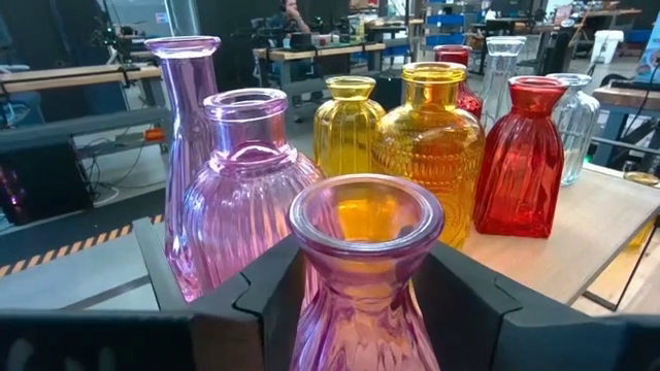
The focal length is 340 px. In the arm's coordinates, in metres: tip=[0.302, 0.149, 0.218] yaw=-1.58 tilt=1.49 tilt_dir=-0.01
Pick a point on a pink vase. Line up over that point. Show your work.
Pink vase: at (363, 270)
Going straight down, the gripper lands at: (363, 247)
Gap right in the picture ≈ -0.003 m
Gap up in the picture ≈ -0.032 m
Picture right, in the arm's axes = (cos(yaw), sin(yaw)) = (cos(-1.58), sin(-1.58)) = (-0.009, -1.000)
Picture up, in the arm's axes = (-sin(yaw), cos(yaw)) = (1.000, -0.009)
Move = gap right × picture right + gap up × picture up = -0.003 × (-0.009, -1.000) + (-0.032) × (1.000, -0.009) = (-0.032, 0.003) m
Goal = tip + move = (0.302, 0.149) + (-0.032, 0.003) = (0.270, 0.152) m
Length of the move = √((-0.032)² + 0.003²) = 0.032 m
Lined up already (within 0.02 m)? 0.032 ≥ 0.02, so no
